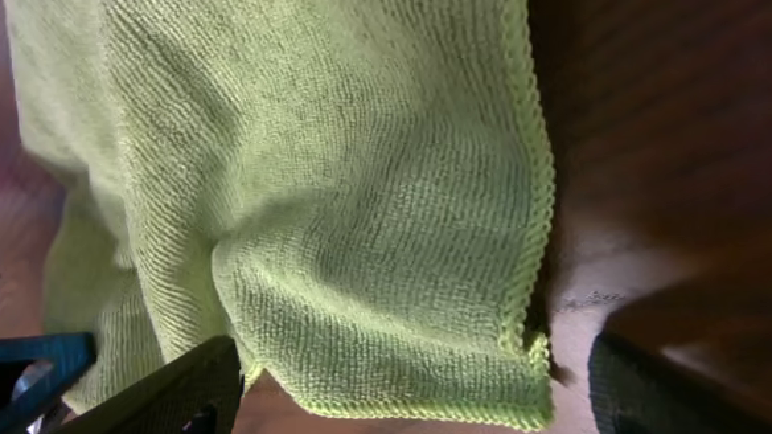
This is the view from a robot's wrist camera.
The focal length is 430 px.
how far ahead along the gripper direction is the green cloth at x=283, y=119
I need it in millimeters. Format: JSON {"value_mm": 58}
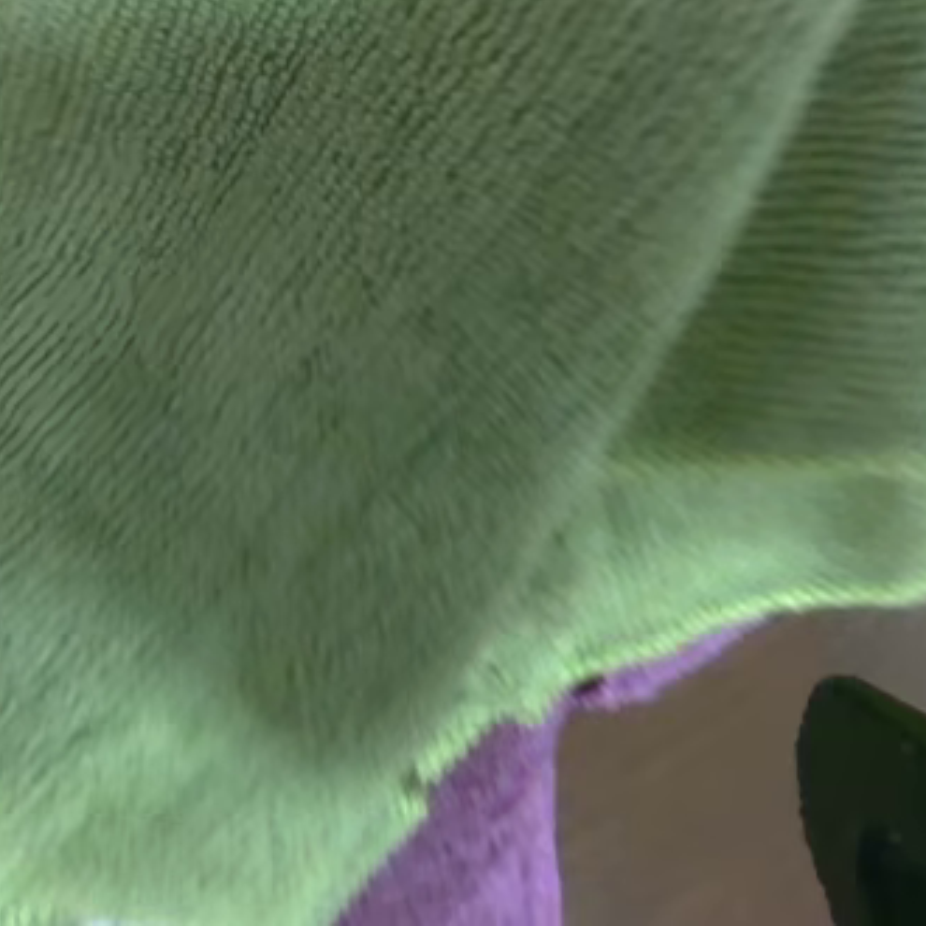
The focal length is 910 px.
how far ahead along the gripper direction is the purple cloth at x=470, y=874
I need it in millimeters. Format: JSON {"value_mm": 36}
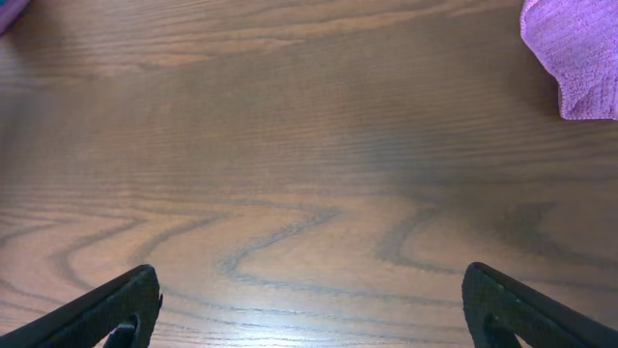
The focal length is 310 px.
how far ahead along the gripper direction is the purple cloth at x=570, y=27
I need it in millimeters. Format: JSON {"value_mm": 199}
